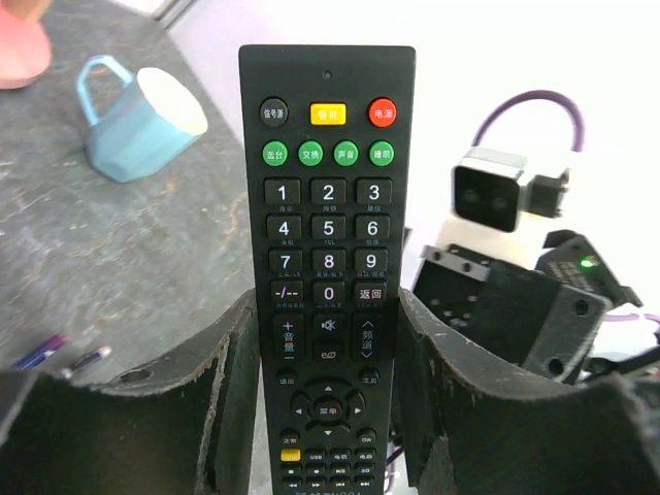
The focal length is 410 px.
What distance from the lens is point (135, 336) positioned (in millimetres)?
369

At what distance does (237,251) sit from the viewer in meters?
0.578

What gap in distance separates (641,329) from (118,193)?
59.2cm

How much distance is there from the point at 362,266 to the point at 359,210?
18 millimetres

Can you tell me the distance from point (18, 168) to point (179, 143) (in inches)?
5.56

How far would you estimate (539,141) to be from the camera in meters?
0.679

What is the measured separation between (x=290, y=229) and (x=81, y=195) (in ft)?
1.216

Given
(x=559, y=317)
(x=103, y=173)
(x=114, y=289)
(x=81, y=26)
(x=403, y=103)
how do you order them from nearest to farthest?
(x=403, y=103) → (x=559, y=317) → (x=114, y=289) → (x=103, y=173) → (x=81, y=26)

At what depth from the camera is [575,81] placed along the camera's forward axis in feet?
2.117

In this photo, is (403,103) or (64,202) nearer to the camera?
(403,103)

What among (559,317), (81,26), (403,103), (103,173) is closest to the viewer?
(403,103)

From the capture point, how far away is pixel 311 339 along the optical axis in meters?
0.137

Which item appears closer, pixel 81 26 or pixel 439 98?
pixel 81 26

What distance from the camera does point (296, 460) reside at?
15.4cm

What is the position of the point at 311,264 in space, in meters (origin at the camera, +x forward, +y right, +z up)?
(0.128, -0.008, -0.005)

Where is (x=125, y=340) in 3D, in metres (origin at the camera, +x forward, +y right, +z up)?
(0.358, -0.189, -0.083)

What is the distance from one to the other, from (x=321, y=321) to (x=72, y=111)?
463 millimetres

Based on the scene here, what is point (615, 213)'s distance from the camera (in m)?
0.685

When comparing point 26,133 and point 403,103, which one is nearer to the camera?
point 403,103

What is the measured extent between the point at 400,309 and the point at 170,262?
0.386 meters

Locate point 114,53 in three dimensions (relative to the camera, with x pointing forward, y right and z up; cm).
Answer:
(57.6, -31.9, 28.1)

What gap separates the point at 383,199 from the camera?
12.0 centimetres

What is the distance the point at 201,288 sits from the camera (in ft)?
1.563
